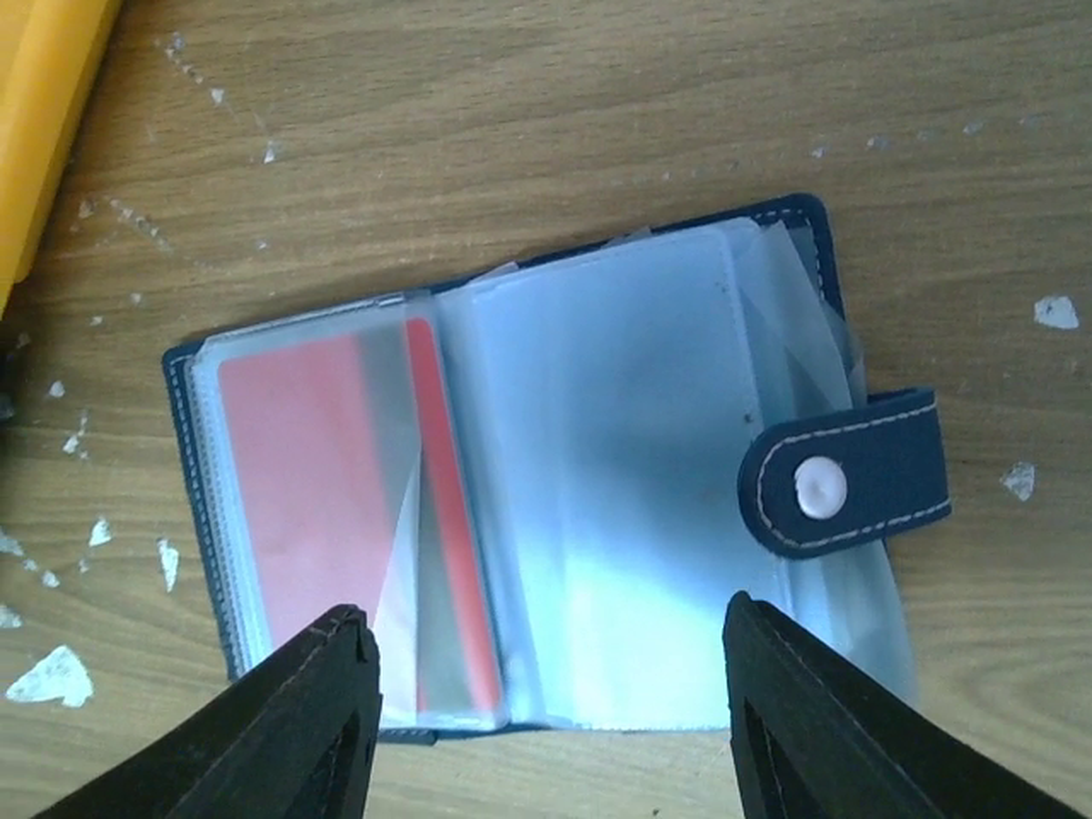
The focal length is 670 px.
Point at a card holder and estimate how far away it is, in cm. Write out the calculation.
Location: (536, 459)
Edge pixels: (518, 265), (625, 728)
Apparent size = sqrt((625 - 518)^2 + (728 - 265)^2) = 475 px
Real size: about 9.7 cm
Depth = focal length * real size / apparent size = 670 * 9.7 / 475 = 13.7 cm
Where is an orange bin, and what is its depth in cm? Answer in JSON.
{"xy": [52, 38], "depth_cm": 14.1}
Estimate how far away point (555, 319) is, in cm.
13.3
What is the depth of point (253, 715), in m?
0.06
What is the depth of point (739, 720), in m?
0.09
